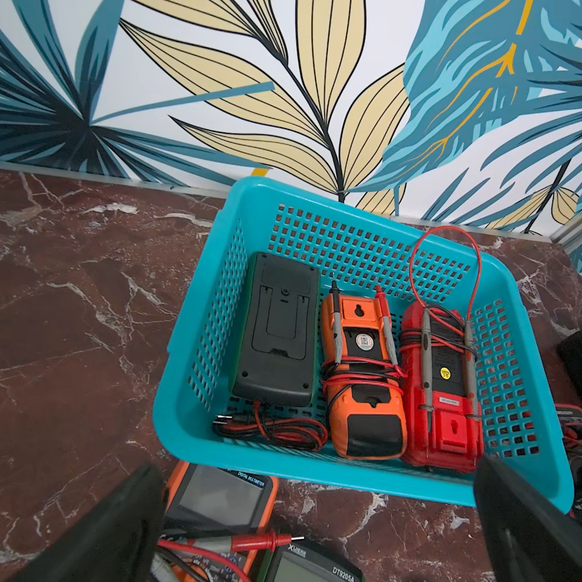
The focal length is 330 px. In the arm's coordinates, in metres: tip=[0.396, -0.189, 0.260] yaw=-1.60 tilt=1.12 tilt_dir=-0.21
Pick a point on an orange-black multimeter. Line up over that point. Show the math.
Orange-black multimeter: at (219, 502)
Going straight down, the gripper lands at: (228, 513)
Gap right in the picture: about -0.007 m
Gap up in the picture: about 0.007 m
Picture right, in the arm's axes = (cos(yaw), sin(yaw)) = (cos(-1.60), sin(-1.60)) = (-0.029, -1.000)
Picture up, in the arm's axes = (-sin(yaw), cos(yaw)) = (1.000, -0.029)
Move = gap right * picture right + gap up * picture up = -0.007 * (-0.029, -1.000) + 0.007 * (1.000, -0.029) = (0.007, 0.007) m
Goal = tip + move = (0.396, -0.189) + (0.007, 0.007) = (0.403, -0.182) m
Length of the move = sqrt(0.007^2 + 0.007^2) = 0.010 m
Lined up to begin with (within 0.02 m)? 0.010 < 0.02, so yes
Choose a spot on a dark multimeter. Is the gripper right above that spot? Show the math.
Dark multimeter: at (300, 562)
Going straight down, the gripper lands at: (228, 513)
Gap right in the picture: about 0.064 m
Gap up in the picture: about -0.030 m
Picture right, in the arm's axes = (cos(yaw), sin(yaw)) = (cos(-1.60), sin(-1.60)) = (-0.029, -1.000)
Picture up, in the arm's axes = (-sin(yaw), cos(yaw)) = (1.000, -0.029)
Move = gap right * picture right + gap up * picture up = 0.064 * (-0.029, -1.000) + (-0.030) * (1.000, -0.029) = (-0.032, -0.063) m
Goal = tip + move = (0.396, -0.189) + (-0.032, -0.063) = (0.364, -0.252) m
Length of the move = sqrt((-0.032)^2 + (-0.063)^2) = 0.071 m
Lined up (within 0.02 m)? 0.071 >= 0.02, so no
